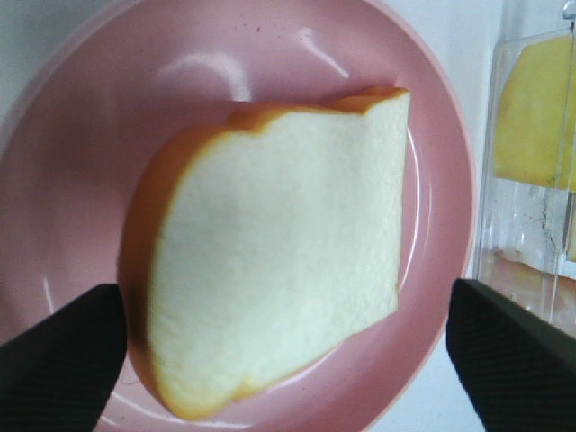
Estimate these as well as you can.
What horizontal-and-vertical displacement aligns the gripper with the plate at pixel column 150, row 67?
Left by 4.5 centimetres, then up by 5.9 centimetres
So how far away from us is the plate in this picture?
15.2 centimetres
